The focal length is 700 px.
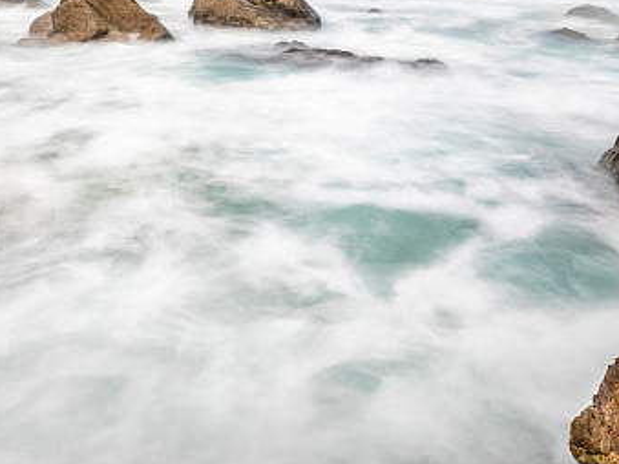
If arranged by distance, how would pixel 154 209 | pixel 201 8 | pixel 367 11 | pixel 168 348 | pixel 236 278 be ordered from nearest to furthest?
pixel 168 348
pixel 236 278
pixel 154 209
pixel 201 8
pixel 367 11

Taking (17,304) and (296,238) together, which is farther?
(296,238)

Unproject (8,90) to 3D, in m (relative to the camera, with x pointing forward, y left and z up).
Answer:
(6.75, 3.12, 1.45)

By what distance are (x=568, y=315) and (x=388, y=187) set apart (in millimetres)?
1774

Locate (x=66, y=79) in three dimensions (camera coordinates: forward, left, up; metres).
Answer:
(7.29, 2.69, 1.68)

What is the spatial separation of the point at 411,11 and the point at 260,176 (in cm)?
901

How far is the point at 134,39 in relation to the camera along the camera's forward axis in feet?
29.1

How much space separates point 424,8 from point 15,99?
9.27 meters

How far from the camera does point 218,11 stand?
391 inches

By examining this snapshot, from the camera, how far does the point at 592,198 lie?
16.3ft

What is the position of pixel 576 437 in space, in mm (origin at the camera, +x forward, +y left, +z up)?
(2534, -829, -640)

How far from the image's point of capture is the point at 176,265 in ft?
12.8

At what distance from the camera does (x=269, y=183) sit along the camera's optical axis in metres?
5.07

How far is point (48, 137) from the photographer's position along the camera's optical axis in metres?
5.58

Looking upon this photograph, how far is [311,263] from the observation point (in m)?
4.03

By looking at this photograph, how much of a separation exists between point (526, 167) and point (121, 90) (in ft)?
13.0

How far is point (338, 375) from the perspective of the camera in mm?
3135

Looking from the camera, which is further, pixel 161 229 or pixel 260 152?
pixel 260 152

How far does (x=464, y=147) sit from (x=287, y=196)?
1.92 metres

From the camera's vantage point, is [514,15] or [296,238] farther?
[514,15]

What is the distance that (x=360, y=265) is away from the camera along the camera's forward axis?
4.09 meters

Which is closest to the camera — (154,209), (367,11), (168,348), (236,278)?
(168,348)

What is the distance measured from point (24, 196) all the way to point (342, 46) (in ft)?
20.0
